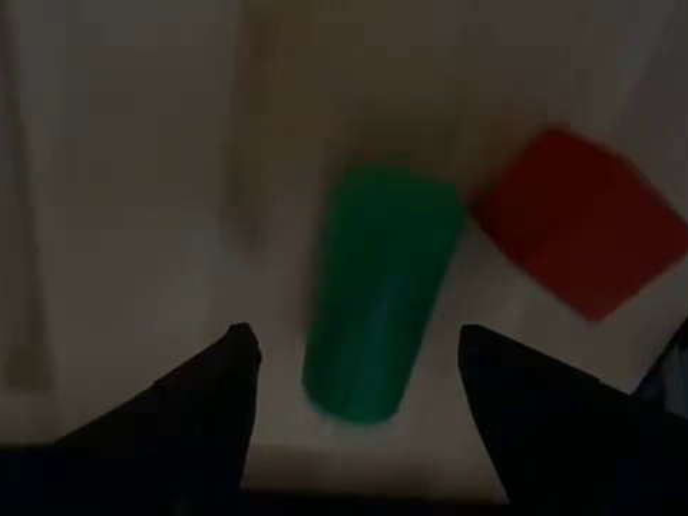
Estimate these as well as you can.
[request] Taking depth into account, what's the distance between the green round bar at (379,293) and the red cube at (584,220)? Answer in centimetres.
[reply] approx. 4.8 centimetres
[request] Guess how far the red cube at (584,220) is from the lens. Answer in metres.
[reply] approx. 0.104 metres
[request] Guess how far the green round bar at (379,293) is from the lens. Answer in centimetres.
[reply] approx. 10.4 centimetres
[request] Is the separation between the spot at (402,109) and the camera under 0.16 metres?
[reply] yes
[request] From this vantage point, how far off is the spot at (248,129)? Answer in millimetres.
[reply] approx. 112 millimetres
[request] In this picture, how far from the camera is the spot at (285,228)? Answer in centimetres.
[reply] approx. 12.7 centimetres
